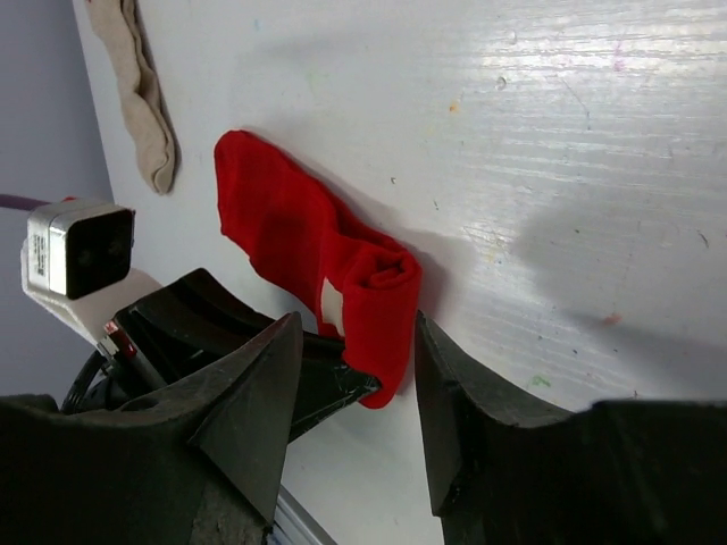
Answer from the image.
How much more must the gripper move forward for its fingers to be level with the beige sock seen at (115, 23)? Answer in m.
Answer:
Approximately 0.309 m
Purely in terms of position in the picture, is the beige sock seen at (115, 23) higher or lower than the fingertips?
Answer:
Higher
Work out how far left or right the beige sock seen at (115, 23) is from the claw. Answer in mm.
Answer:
Left: 211 mm
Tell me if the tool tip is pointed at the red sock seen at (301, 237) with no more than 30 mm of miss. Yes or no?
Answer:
No
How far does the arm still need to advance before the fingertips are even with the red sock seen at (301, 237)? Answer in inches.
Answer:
Approximately 3.7 in
